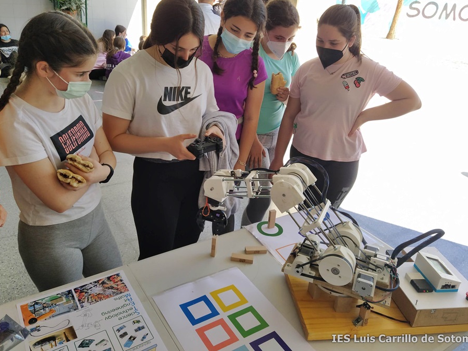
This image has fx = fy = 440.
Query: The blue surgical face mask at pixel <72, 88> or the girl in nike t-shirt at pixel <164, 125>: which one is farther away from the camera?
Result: The girl in nike t-shirt.
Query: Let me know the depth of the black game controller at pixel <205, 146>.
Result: 5.3 feet.
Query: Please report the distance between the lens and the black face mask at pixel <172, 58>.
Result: 5.5 feet.
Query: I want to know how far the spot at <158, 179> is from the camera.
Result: 5.8 feet.
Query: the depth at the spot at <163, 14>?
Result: 5.2 feet.
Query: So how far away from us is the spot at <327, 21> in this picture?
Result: 6.5 feet.
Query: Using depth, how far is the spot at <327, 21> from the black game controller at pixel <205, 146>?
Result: 2.8 feet.
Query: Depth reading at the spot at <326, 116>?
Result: 6.7 feet.
